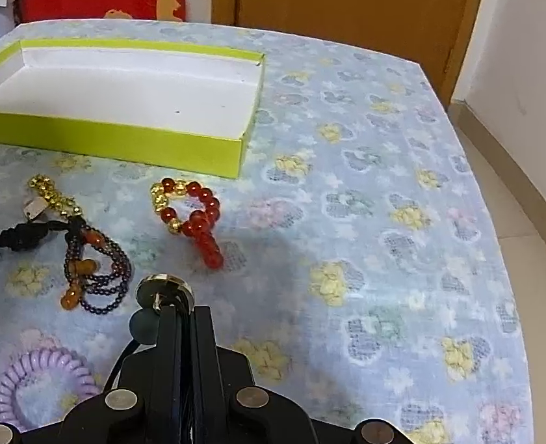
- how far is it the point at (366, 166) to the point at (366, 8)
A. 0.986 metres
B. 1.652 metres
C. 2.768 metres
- A.
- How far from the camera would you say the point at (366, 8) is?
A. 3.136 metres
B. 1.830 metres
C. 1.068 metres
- C.
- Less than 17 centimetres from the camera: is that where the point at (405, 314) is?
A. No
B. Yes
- A.
